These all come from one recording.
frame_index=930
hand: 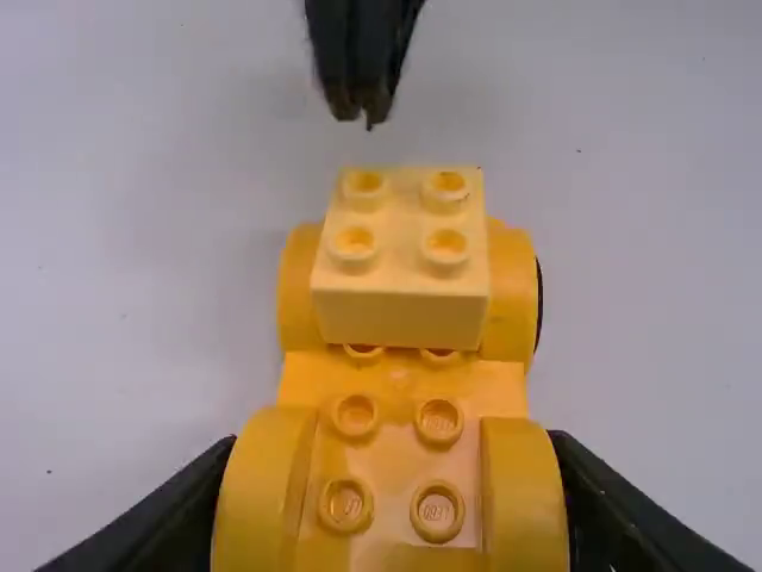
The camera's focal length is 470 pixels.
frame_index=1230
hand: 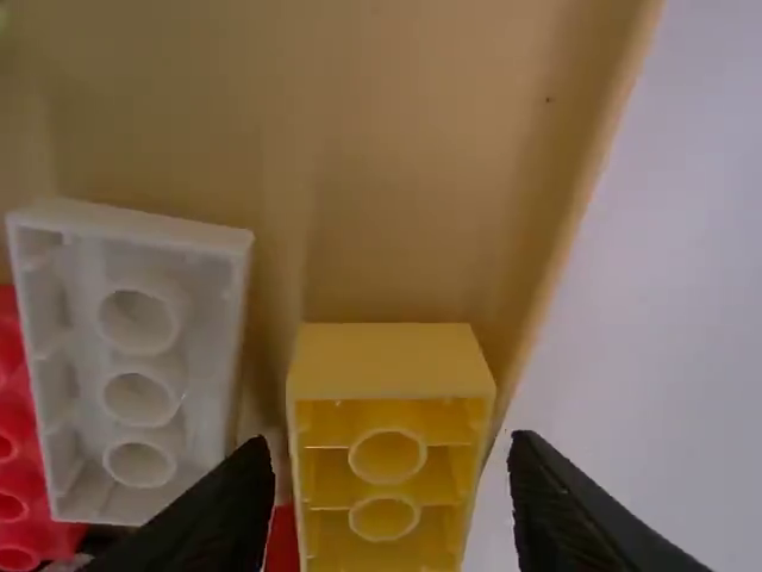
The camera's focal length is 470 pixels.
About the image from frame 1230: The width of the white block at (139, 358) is 1.3 inches.
